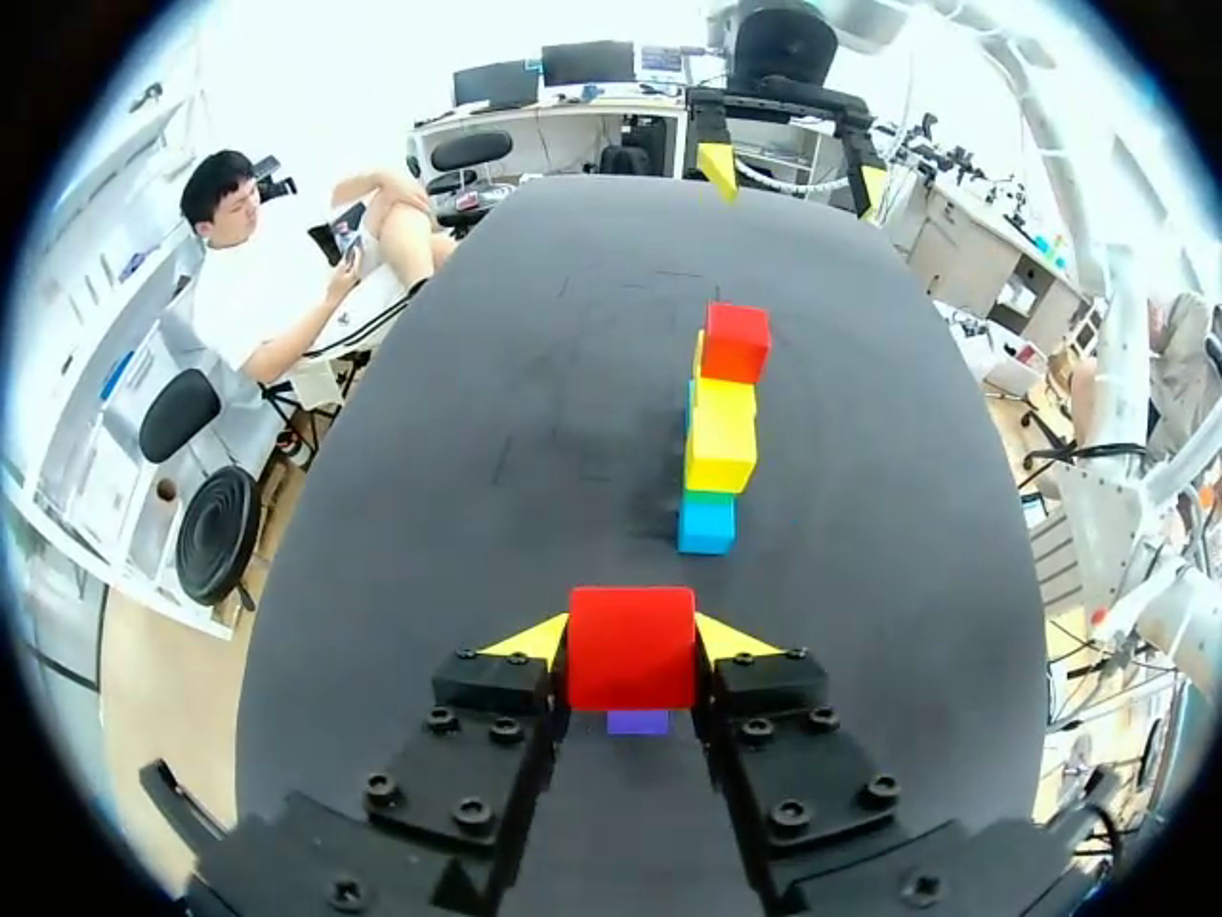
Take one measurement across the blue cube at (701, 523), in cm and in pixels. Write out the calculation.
True size ~ 3.2 cm
Edge pixels: (678, 523), (734, 523)
Size in the image = 734 - 678 = 56 px
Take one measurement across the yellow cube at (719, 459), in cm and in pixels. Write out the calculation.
True size ~ 4.4 cm
Edge pixels: (718, 492), (723, 404)
Size in the image = sqrt((723 - 718)**2 + (492 - 404)**2) = 88 px
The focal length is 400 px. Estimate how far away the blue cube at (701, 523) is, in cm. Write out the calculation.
Depth = focal length * true size / size in the image = 400 * 3.2 / 56 = 22.9 cm
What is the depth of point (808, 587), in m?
0.235
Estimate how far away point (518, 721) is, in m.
0.062
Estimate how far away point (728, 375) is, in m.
0.201
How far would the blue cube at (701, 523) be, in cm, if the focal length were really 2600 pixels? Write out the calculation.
Depth = focal length * true size / size in the image = 2600 * 3.2 / 56 = 148.6 cm
